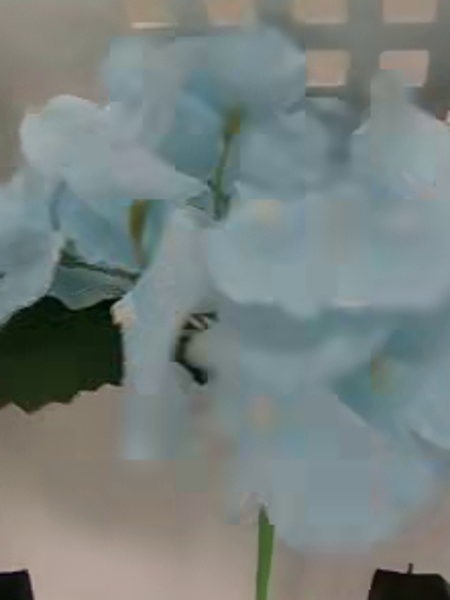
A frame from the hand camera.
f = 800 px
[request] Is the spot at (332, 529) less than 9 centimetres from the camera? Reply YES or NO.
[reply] NO
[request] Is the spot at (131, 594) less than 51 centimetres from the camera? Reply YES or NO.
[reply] YES
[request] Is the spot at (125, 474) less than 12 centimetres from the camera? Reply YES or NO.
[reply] NO
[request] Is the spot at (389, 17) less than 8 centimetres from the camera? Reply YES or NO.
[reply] NO
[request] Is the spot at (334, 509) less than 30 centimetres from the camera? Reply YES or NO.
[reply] YES
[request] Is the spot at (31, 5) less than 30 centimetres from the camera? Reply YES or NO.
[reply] YES
